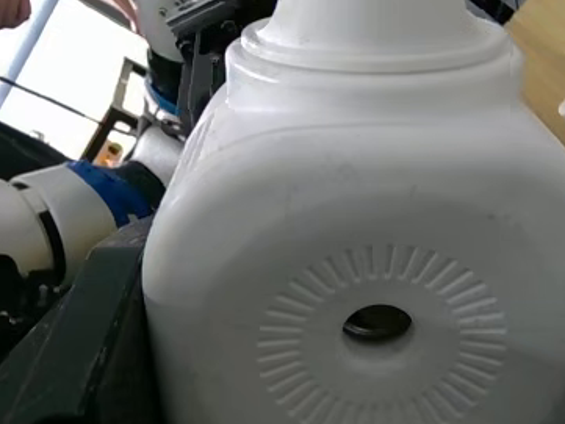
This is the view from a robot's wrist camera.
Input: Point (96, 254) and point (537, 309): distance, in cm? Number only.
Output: 5.5
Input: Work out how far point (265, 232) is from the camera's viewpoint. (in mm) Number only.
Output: 67
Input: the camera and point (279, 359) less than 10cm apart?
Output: yes
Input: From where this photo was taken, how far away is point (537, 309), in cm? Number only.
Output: 7.1
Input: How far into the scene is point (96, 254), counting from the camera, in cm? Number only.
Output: 8.2
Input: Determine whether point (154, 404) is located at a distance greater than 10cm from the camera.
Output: no
